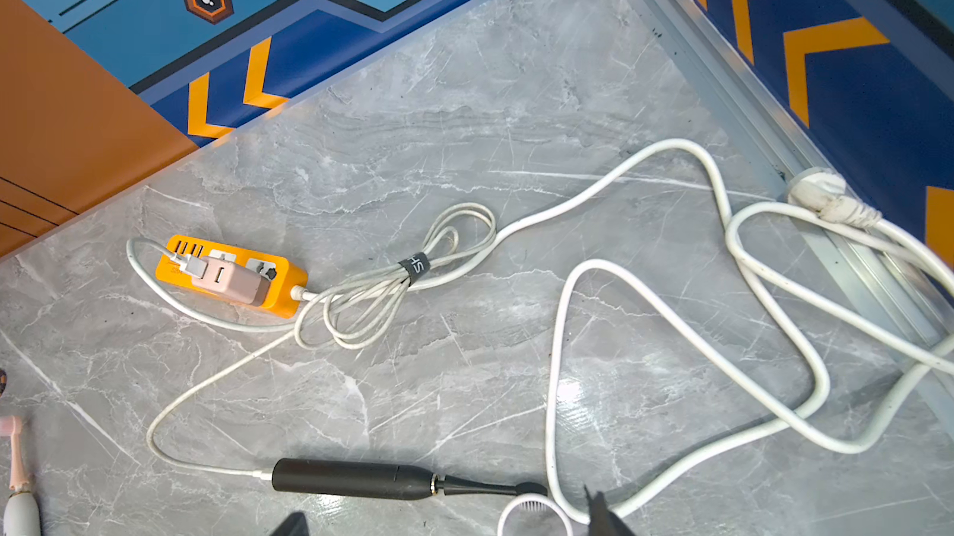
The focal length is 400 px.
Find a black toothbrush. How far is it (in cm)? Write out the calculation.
Position in the image: (378, 481)
Edge pixels: (272, 474), (546, 490)
Size in pixels = sqrt((546 - 272)**2 + (490 - 474)**2) = 274 px
Actual size ~ 22.0 cm
Depth = focal length * actual size / size in pixels = 400 * 22.0 / 274 = 32.1 cm
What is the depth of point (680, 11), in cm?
41.3
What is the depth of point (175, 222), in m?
0.47
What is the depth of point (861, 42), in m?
0.30
